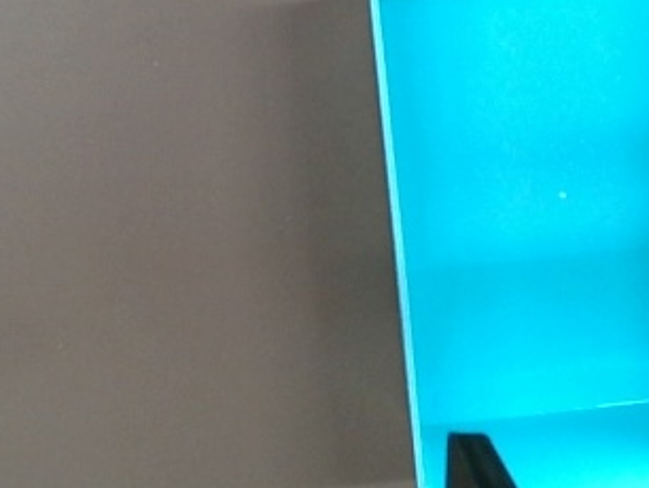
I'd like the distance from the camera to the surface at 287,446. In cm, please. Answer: Its depth is about 58.8cm.
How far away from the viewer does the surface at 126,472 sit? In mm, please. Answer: Close to 588mm.
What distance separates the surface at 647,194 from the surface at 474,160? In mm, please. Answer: Close to 117mm.
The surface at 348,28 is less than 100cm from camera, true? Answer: yes
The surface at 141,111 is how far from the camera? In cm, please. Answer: Roughly 52.3cm.
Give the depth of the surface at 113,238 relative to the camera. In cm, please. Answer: It's about 54.4cm away.
